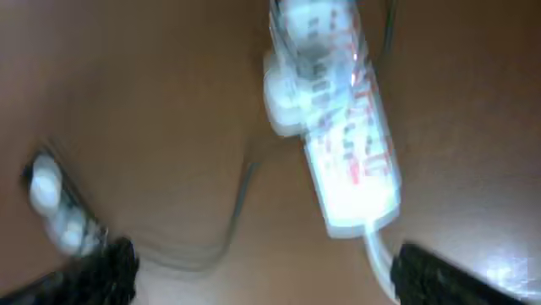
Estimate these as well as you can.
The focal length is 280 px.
Q: Compute the depth of the surface at <193, 170> in camera coordinates. (in cm)
A: Approximately 31.2 cm
Q: Locate the strip with one point.
A: <351, 127>
